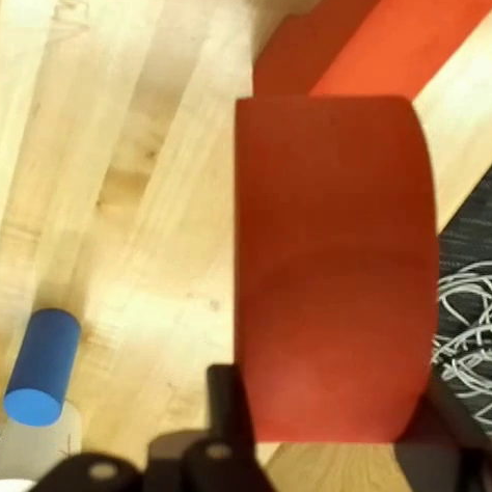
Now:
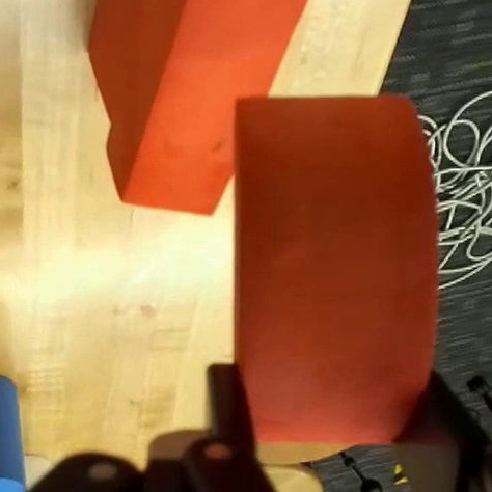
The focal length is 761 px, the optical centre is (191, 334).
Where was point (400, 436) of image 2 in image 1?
on the gripper
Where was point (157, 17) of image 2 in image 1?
[324, 44]
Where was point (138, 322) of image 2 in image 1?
[203, 312]
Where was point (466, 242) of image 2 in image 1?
out of view
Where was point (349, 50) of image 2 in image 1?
[460, 141]
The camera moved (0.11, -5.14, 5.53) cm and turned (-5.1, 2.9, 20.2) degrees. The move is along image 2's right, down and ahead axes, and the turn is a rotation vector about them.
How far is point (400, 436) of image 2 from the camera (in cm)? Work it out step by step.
Match in image 1: it moves with the camera, so can't triangulate
Depth ≈ 15.9 cm
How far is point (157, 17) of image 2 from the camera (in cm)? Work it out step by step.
Match in image 1: (324, 44)
Lens distortion: small
Without the rotation = (324, 44) rotated by (5.1, -2.9, -20.2) degrees = (166, -57)
Shift in y = -57 - 17 = -74 px
Pixels from centre = -57 - 334 = -391 px
Depth = (focal length × move down - pixels from centre × move ahead) / shift = (761 × (-5.14) - (-391) × 5.53) / (-74) = (-3911.54 - (-2162.23)) / (-74) = -1749.31 / (-74) = 23.6 cm
